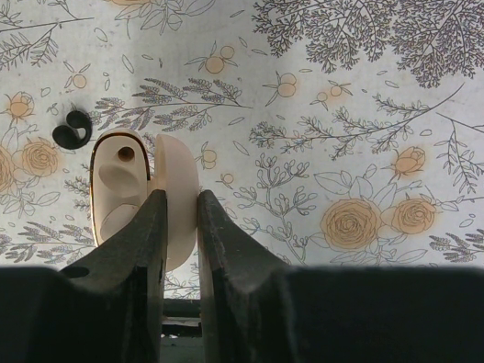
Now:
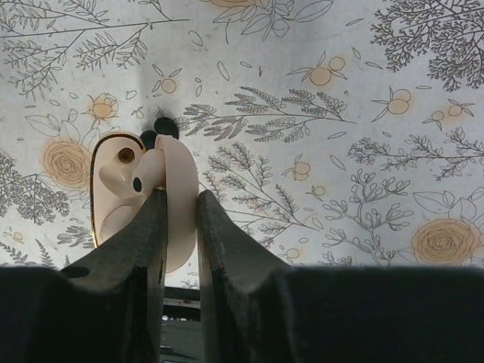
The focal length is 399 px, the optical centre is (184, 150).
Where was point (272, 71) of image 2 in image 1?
[171, 62]
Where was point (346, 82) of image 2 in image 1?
[238, 69]
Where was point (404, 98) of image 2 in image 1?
[290, 82]
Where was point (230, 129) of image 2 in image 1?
[139, 120]
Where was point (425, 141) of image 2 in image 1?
[316, 121]
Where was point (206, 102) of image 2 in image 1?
[114, 95]
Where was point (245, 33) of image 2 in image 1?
[144, 28]
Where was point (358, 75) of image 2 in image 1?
[247, 62]
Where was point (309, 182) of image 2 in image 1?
[217, 170]
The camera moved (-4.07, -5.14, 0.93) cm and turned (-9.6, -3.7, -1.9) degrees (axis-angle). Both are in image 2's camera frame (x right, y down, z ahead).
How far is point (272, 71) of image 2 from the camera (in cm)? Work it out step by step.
Match in image 1: (171, 62)
Lens distortion: small
Corrected for the turn = (171, 62) rotated by (9.6, 3.7, 1.9) degrees = (201, -12)
Disparity in y = -12 - 71 = -83 px
Pixels from centre = -12 - 150 = -162 px
Depth = (focal length · move down - pixels from centre · move ahead) / disparity = (399 · (-5.14) - (-162) · 0.93) / (-83) = (-2050.86 - (-150.66)) / (-83) = -1900.2 / (-83) = 22.9 cm
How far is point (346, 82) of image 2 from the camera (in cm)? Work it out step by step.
Match in image 1: (238, 69)
Lens distortion: small
Corrected for the turn = (238, 69) rotated by (9.6, 3.7, 1.9) degrees = (272, -3)
Disparity in y = -3 - 82 = -85 px
Pixels from centre = -3 - 150 = -153 px
Depth = (focal length · move down - pixels from centre · move ahead) / disparity = (399 · (-5.14) - (-153) · 0.93) / (-85) = (-2050.86 - (-142.29)) / (-85) = -1908.57 / (-85) = 22.5 cm
